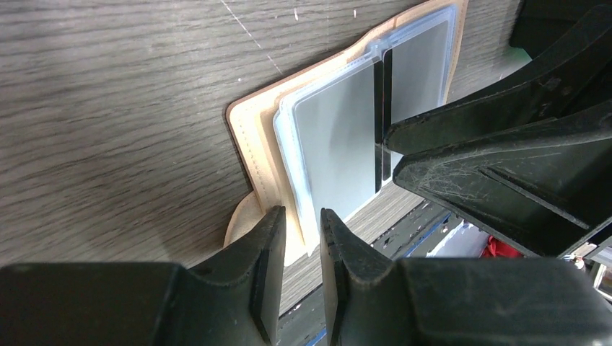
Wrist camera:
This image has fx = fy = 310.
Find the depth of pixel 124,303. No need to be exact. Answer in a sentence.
The estimated depth of pixel 124,303 from the camera is 3 cm.
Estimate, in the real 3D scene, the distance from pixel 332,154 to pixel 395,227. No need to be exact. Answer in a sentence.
Pixel 332,154 and pixel 395,227 are 15 cm apart.
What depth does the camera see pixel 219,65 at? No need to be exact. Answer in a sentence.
From the look of it, pixel 219,65 is 10 cm from the camera.
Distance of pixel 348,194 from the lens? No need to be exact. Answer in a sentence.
Looking through the camera, pixel 348,194 is about 18 cm away.
